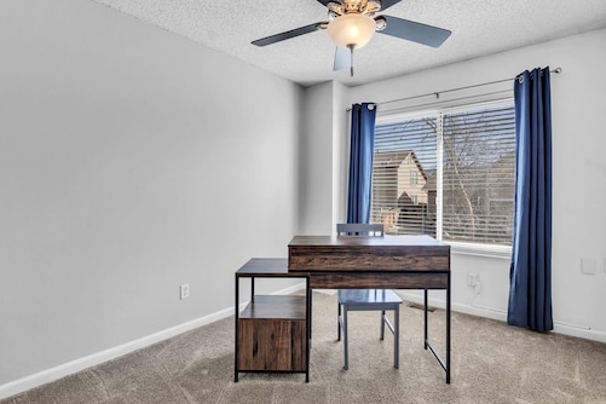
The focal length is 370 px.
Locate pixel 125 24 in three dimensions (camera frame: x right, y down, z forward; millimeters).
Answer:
(-1255, -1258, 2676)

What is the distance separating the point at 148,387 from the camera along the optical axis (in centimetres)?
224

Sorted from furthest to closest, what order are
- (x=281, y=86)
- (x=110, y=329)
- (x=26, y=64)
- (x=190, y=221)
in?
(x=281, y=86) → (x=190, y=221) → (x=110, y=329) → (x=26, y=64)

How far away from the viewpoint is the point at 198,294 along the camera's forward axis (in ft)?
10.6

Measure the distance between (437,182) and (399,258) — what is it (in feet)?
5.86

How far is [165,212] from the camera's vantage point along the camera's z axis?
2.96 metres

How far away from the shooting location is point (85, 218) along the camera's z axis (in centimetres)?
249

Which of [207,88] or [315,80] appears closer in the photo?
[207,88]

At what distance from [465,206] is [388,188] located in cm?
87

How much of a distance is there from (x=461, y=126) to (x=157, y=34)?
279cm

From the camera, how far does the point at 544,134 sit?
9.51ft

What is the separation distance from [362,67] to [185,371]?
3.03 m

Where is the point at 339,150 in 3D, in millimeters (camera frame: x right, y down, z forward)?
(425, -594, 4244)

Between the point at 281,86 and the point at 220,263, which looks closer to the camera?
the point at 220,263

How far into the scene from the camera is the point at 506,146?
326 cm

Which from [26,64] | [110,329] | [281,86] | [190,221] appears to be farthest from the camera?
[281,86]

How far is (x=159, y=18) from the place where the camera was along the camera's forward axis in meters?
2.74

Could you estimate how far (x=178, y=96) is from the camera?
9.96 ft

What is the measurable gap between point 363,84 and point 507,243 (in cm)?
228

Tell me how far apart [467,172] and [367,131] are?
1159 millimetres

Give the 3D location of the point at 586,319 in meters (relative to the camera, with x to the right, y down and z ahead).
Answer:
(2.21, 0.92, 2.80)

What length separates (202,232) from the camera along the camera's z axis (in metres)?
3.26
